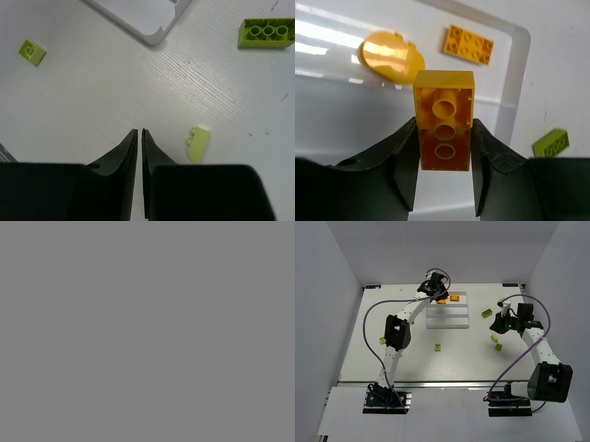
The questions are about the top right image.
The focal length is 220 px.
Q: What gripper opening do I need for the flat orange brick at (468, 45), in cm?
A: I'd put it at 3.2 centimeters.
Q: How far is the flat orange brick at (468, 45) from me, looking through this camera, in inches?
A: The flat orange brick at (468, 45) sits about 10.3 inches away.
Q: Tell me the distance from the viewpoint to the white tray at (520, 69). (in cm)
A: Estimated at 29.5 centimeters.
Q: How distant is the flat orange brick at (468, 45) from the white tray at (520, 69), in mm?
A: Around 84 millimeters.
